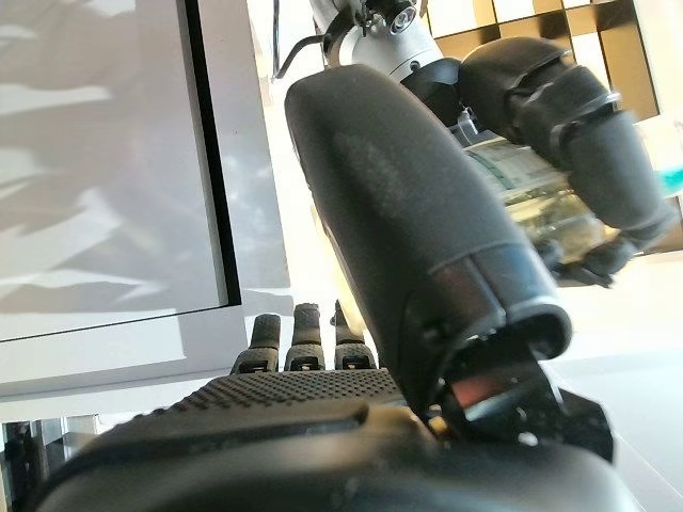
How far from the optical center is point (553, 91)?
0.11 metres

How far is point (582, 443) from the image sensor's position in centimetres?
5.3

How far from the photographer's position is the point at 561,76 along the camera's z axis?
0.351ft

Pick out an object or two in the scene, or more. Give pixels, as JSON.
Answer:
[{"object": "bottle", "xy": [522, 192]}]

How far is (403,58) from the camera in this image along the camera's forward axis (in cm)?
19.3

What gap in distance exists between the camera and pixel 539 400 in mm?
53

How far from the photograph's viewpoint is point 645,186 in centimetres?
9.8

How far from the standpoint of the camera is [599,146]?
98 mm
